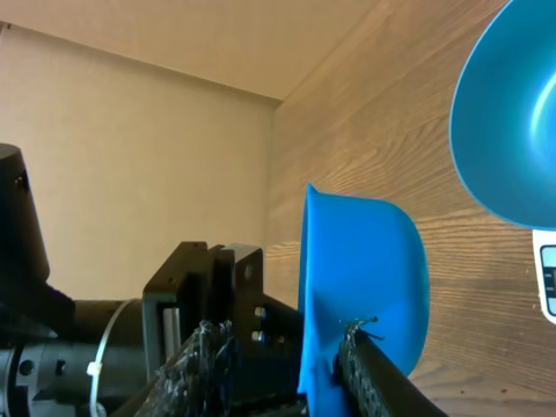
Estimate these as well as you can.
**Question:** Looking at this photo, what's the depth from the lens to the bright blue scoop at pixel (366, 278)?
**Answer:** 0.12 m

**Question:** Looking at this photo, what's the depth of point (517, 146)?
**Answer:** 0.29 m

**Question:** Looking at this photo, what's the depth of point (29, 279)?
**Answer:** 0.15 m

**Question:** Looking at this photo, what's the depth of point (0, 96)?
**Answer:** 0.75 m

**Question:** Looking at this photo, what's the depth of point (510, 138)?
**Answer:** 0.29 m

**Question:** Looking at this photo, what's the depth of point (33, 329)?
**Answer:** 0.15 m

